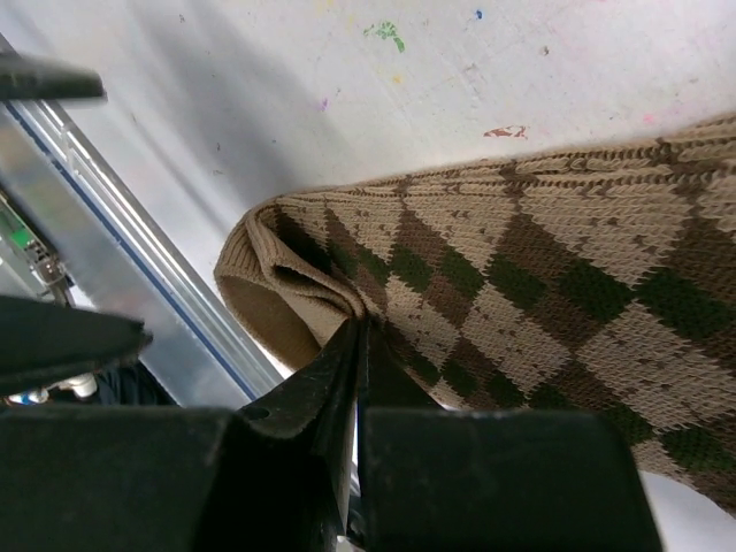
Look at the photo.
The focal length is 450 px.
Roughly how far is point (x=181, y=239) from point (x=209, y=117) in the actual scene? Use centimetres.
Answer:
The distance is about 11.6 cm.
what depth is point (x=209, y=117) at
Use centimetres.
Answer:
Its depth is about 15.7 cm.
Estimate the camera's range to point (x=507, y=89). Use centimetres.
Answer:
That's 8.2 cm.
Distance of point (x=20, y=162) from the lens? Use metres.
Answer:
I'd estimate 0.408 m.
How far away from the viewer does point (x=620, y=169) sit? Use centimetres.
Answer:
7.1 cm, roughly.
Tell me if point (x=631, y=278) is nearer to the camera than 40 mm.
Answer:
No
